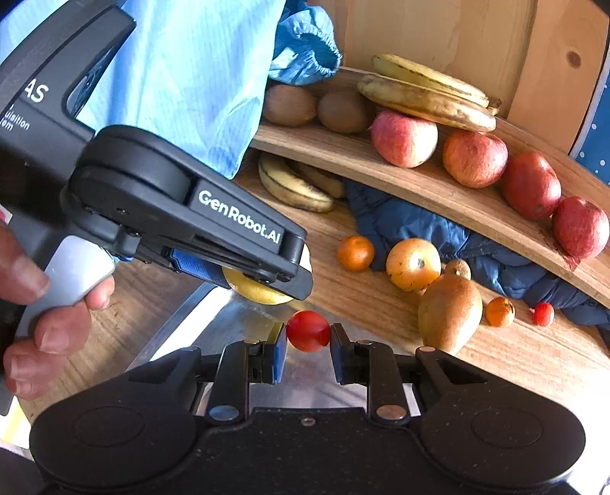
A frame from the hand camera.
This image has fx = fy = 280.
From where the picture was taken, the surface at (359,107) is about 263 mm away.
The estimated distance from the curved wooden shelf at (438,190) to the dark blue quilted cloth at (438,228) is 36 mm.
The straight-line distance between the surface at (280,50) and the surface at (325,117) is 96 mm.
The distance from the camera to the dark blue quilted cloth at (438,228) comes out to 240 mm.
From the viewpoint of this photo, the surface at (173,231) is 83 mm away.
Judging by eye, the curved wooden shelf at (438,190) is 241 mm from the camera.
